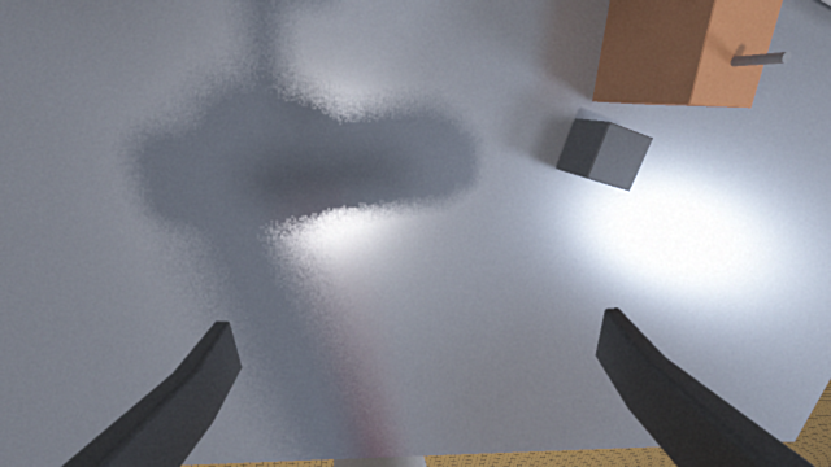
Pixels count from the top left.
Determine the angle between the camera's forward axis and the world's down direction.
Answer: 23 deg
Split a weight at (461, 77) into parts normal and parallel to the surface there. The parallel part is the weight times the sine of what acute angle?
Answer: 0 deg
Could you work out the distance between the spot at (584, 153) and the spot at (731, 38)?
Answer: 2.9 in
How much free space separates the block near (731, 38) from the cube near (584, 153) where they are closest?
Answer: 0.5 in
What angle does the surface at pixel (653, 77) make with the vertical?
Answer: 0 deg
